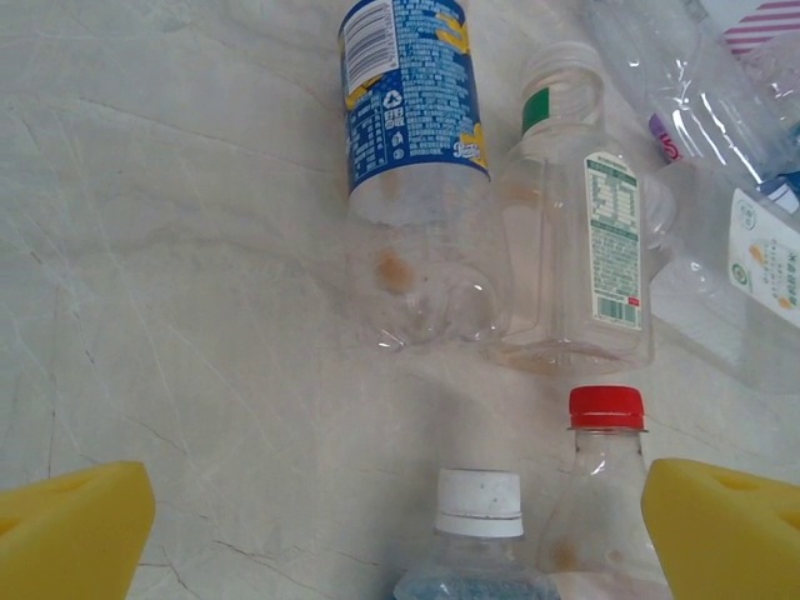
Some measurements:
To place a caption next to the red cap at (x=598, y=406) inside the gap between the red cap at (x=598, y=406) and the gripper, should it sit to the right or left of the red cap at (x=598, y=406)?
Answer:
left
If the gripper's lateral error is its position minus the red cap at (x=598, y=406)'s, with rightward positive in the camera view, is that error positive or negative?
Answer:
negative
